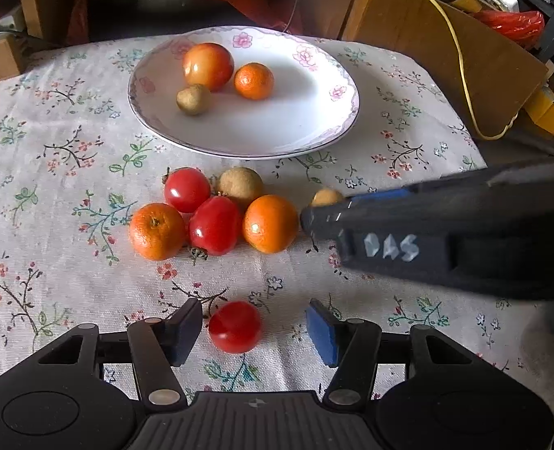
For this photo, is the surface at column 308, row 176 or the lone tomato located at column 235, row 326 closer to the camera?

The lone tomato located at column 235, row 326.

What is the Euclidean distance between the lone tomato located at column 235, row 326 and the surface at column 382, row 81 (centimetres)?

~30.0 cm.

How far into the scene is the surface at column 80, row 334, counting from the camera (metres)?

~0.078 m.

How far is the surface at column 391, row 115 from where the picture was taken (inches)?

~10.9 in.

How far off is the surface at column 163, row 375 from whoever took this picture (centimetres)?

~6.7 cm.

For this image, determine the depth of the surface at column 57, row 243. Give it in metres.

~0.162 m.

